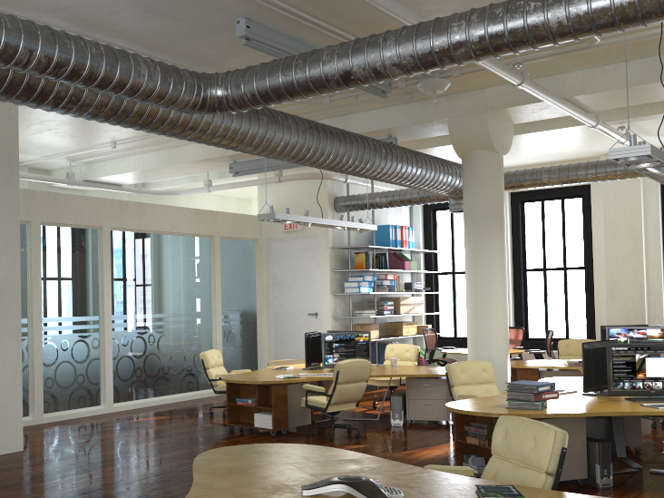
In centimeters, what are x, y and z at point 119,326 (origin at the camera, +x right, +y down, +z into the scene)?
(-349, 127, 1294)

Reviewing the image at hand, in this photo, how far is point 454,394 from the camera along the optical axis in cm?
973

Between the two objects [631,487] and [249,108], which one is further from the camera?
[631,487]

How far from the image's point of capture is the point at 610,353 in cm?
851

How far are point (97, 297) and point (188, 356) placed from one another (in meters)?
2.50

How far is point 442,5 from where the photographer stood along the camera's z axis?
7.81 m

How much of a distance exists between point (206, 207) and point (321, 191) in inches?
183

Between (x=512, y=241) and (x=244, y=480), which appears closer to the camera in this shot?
(x=244, y=480)

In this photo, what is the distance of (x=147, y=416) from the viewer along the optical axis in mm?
12133

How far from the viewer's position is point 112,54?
5.77 meters

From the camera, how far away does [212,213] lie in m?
15.2

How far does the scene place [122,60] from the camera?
230 inches

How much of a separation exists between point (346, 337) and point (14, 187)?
5200mm

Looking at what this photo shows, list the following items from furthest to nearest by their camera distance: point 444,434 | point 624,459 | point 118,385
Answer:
point 118,385, point 444,434, point 624,459

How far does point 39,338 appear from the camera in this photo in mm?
11361

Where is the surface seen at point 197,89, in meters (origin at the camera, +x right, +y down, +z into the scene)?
(-1.10, -1.31, 6.58)

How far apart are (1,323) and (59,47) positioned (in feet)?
15.8

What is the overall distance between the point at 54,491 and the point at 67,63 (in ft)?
13.5

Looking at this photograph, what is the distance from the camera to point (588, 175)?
518 inches

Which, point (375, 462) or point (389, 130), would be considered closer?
point (375, 462)

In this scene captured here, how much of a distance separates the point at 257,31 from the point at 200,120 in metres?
1.02

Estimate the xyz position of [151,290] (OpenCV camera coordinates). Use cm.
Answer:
(-310, 72, 1366)

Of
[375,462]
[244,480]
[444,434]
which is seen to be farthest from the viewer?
[444,434]
